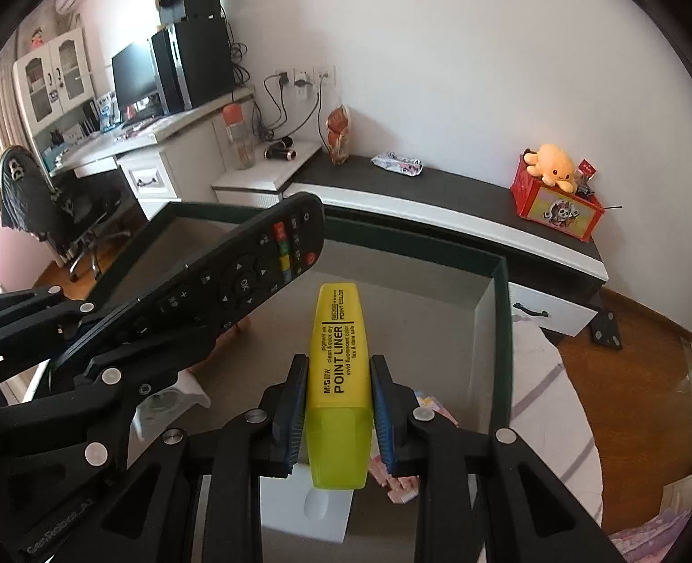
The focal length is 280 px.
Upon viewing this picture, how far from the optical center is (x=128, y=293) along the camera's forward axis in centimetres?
18.1

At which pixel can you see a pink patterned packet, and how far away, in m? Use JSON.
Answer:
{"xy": [401, 482], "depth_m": 0.104}

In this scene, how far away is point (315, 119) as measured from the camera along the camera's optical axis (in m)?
1.00

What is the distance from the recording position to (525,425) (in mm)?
134

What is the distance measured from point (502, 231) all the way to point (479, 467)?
0.85m

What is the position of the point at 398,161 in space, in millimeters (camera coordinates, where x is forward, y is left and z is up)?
(980, -202, 458)

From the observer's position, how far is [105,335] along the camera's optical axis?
72 mm

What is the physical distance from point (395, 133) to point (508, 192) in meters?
0.49

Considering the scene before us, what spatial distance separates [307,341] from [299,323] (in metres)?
0.02

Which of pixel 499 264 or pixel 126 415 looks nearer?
pixel 126 415

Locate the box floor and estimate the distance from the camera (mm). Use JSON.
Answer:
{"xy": [432, 328], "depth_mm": 185}

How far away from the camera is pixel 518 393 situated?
0.490 ft

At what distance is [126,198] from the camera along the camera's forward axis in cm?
148.6

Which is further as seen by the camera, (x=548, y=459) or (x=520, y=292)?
(x=520, y=292)

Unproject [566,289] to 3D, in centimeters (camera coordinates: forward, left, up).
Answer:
(75.4, -77.8, -1.6)

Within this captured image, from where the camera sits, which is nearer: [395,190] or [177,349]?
[177,349]

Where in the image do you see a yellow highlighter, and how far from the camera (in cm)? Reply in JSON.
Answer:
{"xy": [340, 360], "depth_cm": 10.6}

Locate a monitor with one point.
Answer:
(135, 80)

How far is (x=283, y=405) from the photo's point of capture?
79 millimetres

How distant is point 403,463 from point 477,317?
144 millimetres

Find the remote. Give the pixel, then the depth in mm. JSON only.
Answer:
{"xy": [234, 283], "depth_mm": 106}

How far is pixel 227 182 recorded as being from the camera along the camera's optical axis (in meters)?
0.91

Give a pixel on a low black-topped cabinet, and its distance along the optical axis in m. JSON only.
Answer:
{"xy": [455, 197], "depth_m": 0.854}
